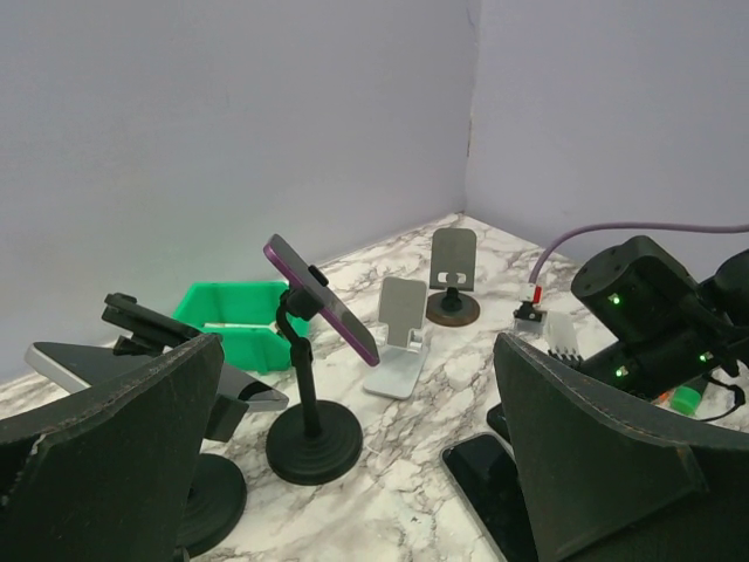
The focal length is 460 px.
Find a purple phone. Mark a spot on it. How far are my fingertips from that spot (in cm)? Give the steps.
Where the fingertips would meet: at (357, 345), depth ≈ 14.9 cm
Purple phone: at (276, 251), depth ≈ 38.7 cm
Ahead = object depth - fingertip depth = 38.7 - 14.9 = 23.8 cm
Right of the fingertips ≈ -7.9 cm
Down from the fingertips ≈ -4.9 cm
Distance = √(ahead² + right² + down²) = √(23.8² + (-7.9)² + (-4.9)²) = 25.6 cm
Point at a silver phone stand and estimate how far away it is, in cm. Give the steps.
Location: (393, 377)
Edges: (391, 397), (411, 280)
Size in the image = √((411 - 391)² + (397 - 280)²) = 119 px
True size ≈ 15.4 cm
Depth = focal length × true size / size in the image = 460 × 15.4 / 119 = 59.5 cm
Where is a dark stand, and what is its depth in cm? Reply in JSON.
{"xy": [316, 439], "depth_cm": 52.0}
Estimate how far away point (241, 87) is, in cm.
67.3
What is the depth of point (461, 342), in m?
0.688
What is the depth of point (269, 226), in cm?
80.1
